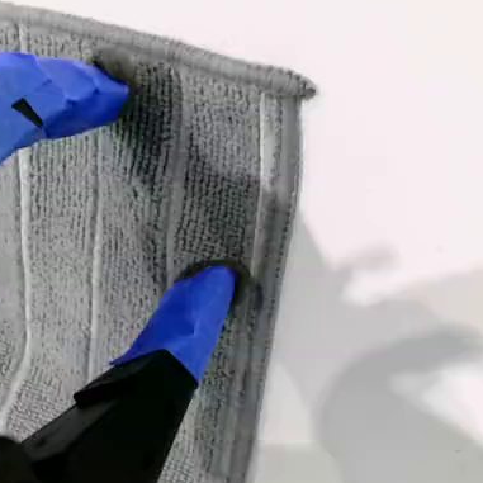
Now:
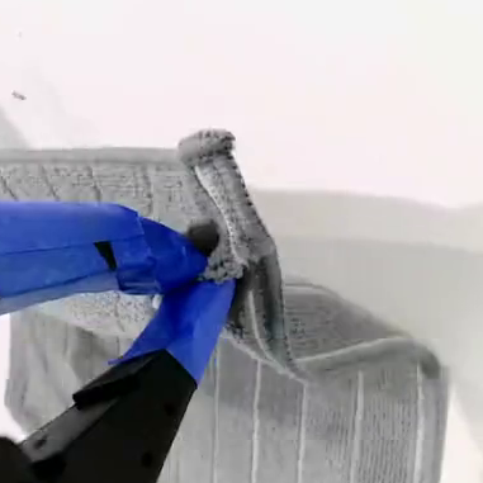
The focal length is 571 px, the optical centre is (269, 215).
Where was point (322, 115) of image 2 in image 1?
out of view
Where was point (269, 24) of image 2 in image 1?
out of view
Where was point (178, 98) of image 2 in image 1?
out of view
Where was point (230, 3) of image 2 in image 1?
out of view
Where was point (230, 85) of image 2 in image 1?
out of view
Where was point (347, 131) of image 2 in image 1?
out of view
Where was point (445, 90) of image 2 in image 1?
out of view
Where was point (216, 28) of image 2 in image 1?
out of view
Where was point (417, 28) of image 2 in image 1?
out of view
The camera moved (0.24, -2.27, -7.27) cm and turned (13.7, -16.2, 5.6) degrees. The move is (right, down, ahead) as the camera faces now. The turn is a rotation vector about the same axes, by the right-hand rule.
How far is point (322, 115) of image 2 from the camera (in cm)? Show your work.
In image 1: out of view, so can't triangulate
Estimated depth: about 22.6 cm
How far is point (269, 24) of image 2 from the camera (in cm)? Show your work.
In image 1: out of view, so can't triangulate
Estimated depth: about 23.9 cm
